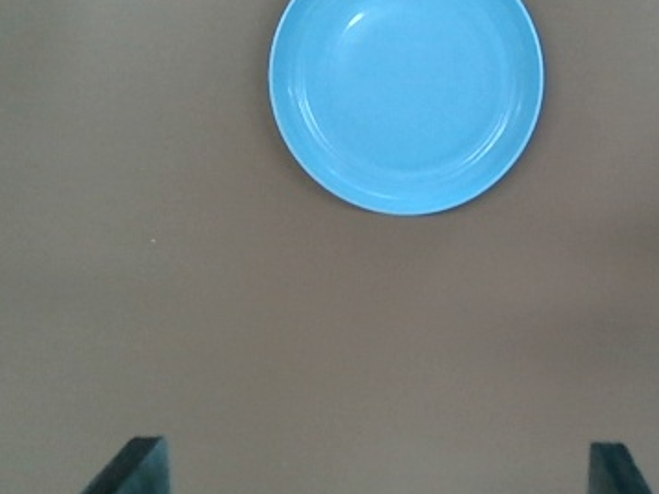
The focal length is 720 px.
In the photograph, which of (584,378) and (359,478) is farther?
(359,478)

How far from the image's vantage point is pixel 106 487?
0.447 ft

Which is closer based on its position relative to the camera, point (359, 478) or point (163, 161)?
point (163, 161)

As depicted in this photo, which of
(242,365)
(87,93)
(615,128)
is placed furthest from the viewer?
(242,365)

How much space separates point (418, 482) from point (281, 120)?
1.075ft

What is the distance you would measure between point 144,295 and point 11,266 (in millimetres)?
107

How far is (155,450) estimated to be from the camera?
0.153 meters

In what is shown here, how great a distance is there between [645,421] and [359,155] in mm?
328

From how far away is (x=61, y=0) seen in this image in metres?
0.547

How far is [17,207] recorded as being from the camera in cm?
59.6

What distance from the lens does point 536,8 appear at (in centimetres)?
50.4

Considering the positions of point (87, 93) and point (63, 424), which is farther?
point (63, 424)

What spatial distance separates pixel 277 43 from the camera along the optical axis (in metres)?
0.519

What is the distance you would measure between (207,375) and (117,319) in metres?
0.085

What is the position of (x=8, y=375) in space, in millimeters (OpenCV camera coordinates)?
(-261, 104, 637)

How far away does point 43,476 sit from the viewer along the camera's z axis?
26.00 inches

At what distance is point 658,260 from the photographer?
54.3cm

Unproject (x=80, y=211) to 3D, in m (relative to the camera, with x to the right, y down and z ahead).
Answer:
(-0.192, -0.030, 0.591)

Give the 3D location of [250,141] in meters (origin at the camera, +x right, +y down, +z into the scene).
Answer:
(-0.059, -0.082, 0.558)

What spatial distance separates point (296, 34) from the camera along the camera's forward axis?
521mm

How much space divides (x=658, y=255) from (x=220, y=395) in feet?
1.234

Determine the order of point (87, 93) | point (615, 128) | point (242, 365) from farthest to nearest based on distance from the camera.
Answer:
point (242, 365) → point (87, 93) → point (615, 128)

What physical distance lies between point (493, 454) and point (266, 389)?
0.653 feet
